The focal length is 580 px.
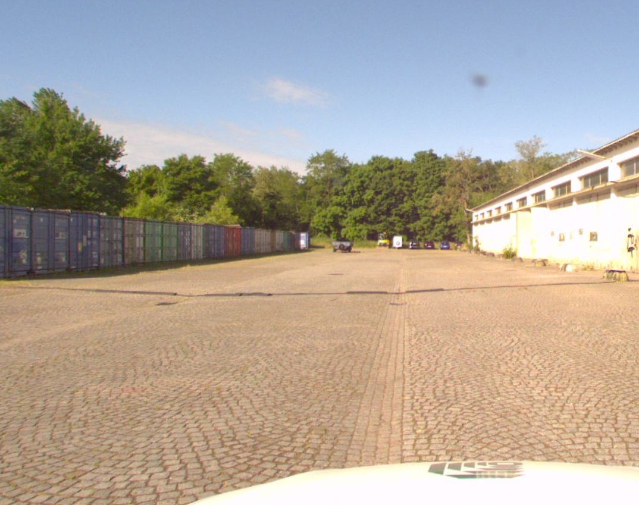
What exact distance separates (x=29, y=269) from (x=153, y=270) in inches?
257

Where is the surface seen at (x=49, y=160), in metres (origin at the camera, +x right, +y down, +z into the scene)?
(-22.73, -8.09, 59.28)

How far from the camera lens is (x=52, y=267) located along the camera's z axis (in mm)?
26595

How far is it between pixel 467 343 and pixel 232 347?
3.39 meters

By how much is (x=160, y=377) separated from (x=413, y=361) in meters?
2.88

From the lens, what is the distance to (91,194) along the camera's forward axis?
66.6 m

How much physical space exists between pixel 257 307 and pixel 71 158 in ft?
192

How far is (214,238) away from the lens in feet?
155

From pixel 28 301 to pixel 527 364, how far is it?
13.6 metres

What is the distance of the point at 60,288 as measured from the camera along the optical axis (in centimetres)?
2049

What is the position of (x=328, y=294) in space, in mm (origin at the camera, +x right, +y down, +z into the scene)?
(442, 1216, 17454)

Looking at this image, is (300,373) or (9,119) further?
(9,119)

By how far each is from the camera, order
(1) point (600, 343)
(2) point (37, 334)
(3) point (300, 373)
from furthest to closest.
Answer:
(2) point (37, 334)
(1) point (600, 343)
(3) point (300, 373)

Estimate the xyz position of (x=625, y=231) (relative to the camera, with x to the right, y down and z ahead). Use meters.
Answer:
(13.08, -0.87, 22.35)

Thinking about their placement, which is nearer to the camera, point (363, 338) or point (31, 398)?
point (31, 398)

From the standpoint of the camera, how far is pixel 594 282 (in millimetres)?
17833

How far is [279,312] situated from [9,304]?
6.71m

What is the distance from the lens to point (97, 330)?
11413 mm

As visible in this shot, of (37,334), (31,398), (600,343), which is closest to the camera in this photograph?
(31,398)

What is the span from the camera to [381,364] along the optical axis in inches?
290

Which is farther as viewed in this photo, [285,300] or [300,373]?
[285,300]

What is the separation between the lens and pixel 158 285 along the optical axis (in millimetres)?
21911

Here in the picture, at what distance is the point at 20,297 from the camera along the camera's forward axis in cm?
1737
